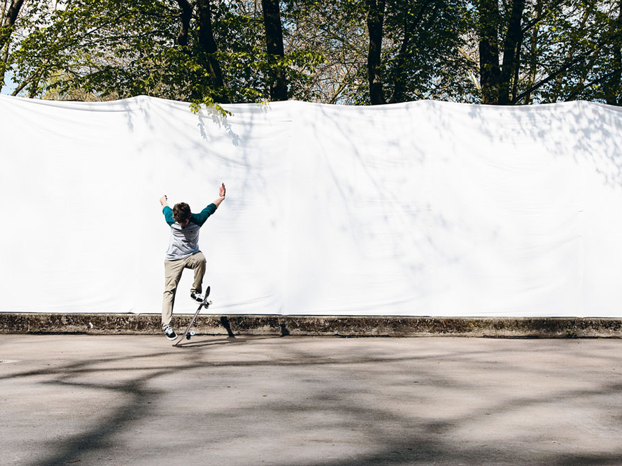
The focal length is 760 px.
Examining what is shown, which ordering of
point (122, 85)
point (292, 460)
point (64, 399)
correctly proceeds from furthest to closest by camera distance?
point (122, 85) > point (64, 399) > point (292, 460)

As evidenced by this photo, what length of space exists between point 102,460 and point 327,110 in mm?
6608

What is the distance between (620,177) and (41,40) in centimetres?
1030

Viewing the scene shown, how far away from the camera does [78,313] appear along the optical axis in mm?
9556

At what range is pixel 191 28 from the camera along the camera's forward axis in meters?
16.0

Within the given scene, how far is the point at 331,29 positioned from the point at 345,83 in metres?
2.68

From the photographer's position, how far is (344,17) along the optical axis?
1751 cm

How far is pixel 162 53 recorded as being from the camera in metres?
14.0

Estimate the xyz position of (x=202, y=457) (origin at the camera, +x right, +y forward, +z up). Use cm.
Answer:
(-57, 402, -119)

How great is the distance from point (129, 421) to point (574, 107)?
7.39 m

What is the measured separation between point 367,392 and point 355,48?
18.0 m

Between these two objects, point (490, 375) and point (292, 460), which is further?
point (490, 375)

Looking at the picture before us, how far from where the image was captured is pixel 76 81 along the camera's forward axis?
14.8m

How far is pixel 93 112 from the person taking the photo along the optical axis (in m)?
9.71

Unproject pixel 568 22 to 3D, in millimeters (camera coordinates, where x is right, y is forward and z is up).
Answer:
(5215, 15501, 4266)

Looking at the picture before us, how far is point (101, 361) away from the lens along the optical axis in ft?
24.0

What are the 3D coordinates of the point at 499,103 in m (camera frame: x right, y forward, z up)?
(3.96, 16.11, 2.73)

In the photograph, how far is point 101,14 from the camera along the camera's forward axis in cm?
1701

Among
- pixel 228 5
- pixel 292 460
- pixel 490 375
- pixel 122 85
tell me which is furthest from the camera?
pixel 228 5

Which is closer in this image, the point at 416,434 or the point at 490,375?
the point at 416,434

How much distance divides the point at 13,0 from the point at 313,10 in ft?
32.2

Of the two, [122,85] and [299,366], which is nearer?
[299,366]

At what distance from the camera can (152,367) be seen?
23.1ft
